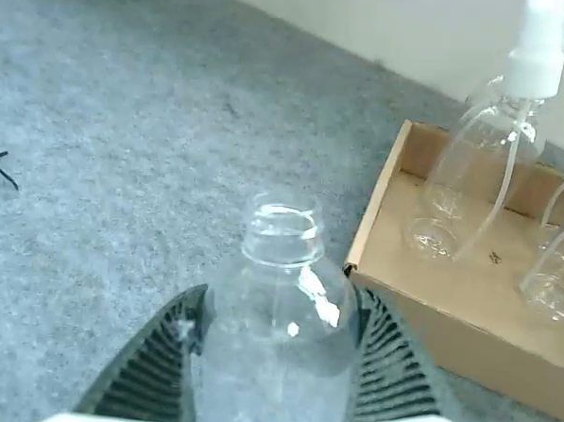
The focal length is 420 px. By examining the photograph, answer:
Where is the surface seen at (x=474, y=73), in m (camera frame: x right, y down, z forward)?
(0.181, -0.130, 0.398)

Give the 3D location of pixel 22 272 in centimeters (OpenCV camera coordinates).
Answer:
(-12.6, 3.0, 21.1)

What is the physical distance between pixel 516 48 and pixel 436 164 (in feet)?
0.333

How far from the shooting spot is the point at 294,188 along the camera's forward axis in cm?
28.5

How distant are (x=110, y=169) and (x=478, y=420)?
24.5 centimetres

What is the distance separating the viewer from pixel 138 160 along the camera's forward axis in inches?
11.16

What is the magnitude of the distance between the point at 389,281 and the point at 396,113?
19.5 cm

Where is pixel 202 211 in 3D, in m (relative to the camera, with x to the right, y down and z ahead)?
(-0.048, 0.000, 0.257)

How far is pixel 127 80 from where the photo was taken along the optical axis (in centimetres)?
35.3

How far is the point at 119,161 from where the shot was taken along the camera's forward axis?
27.9cm

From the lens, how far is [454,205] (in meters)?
0.279

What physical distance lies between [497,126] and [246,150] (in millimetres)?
167

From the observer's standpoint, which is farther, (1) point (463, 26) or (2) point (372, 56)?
(2) point (372, 56)

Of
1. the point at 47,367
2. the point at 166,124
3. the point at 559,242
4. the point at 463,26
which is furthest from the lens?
the point at 463,26

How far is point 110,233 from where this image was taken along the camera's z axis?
236 mm

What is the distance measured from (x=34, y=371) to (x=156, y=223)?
0.095m

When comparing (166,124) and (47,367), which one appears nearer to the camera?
(47,367)

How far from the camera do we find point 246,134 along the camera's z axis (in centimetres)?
32.2

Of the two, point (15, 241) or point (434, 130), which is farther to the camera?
point (434, 130)

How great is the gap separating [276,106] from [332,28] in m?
0.167

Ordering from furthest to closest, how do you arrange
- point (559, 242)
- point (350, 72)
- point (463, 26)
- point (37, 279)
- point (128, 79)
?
point (350, 72) → point (463, 26) → point (128, 79) → point (559, 242) → point (37, 279)

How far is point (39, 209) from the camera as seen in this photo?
9.51 inches

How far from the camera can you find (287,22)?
0.494 metres
